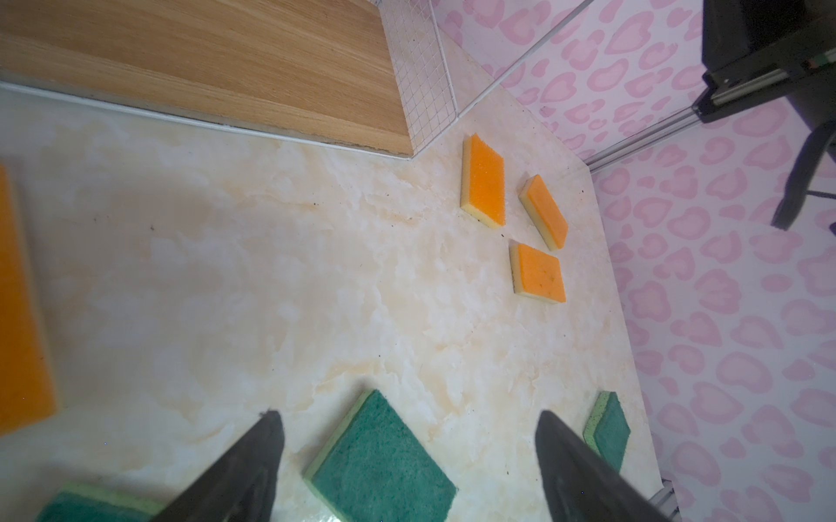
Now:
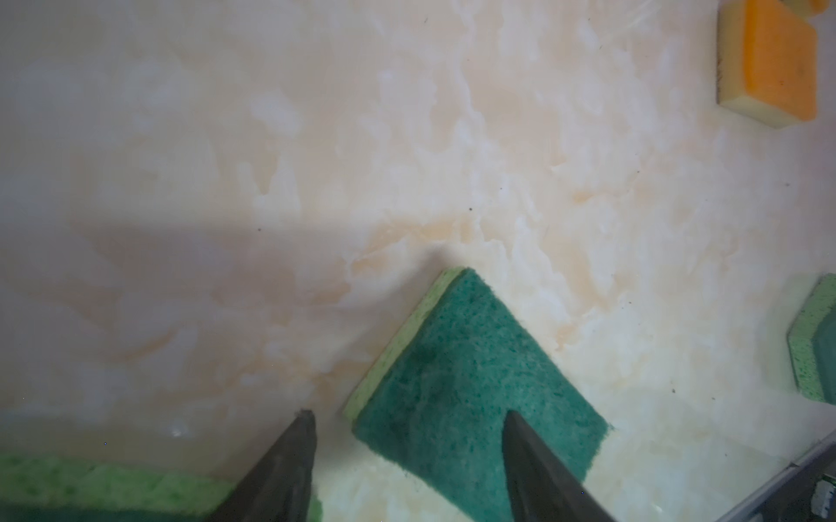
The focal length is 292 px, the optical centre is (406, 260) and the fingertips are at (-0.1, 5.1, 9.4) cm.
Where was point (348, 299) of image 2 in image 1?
[312, 407]
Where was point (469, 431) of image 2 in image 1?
[373, 486]
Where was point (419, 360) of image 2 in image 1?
[349, 440]
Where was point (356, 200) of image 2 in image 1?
[321, 353]
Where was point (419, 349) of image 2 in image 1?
[349, 434]
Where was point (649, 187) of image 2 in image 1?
[479, 340]
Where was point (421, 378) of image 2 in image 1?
[349, 451]
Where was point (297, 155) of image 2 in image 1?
[295, 331]
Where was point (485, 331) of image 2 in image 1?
[383, 424]
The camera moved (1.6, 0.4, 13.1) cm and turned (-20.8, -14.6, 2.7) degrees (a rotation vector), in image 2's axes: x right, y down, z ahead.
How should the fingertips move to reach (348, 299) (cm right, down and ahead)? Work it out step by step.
In image 1: (312, 407)
Lens distortion: small
Corrected for the turn = (312, 407) rotated by (20.8, 14.6, -2.7) degrees = (399, 289)
Shift in x = 399 - 348 = 51 px
Pixels from centre = 399 - 406 = -7 px
Depth = (focal length * move right - pixels from centre * move ahead) / shift = (292 * 1.6 - (-7) * 13.1) / 51 = (467.2 - (-91.7)) / 51 = 558.9 / 51 = 11.0 cm
Right of the camera = (x - centre x) * depth / focal length = (348 - 406) * 11.0 / 292 = -2.2 cm
Down from the camera = (y - centre y) * depth / focal length = (299 - 260) * 11.0 / 292 = 1.5 cm
Offset = (right, down, depth) - fingertips = (-2.2, 1.5, 11.0) - (-0.1, 5.1, 9.4) = (-2.1, -3.6, 1.6) cm
If I closed now, would that point be between the fingertips? no
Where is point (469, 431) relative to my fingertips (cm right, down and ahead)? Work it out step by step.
In image 1: (373, 486)
Lens distortion: small, but non-square pixels can throw off triangulation
Depth by eye ≈ 11.4 cm
Right of the camera ≈ 2.5 cm
Down from the camera ≈ 6.3 cm
Offset = (right, down, depth) - fingertips = (2.5, 6.3, 11.4) - (-0.1, 5.1, 9.4) = (2.6, 1.2, 2.0) cm
If I closed now, would that point be between the fingertips? no
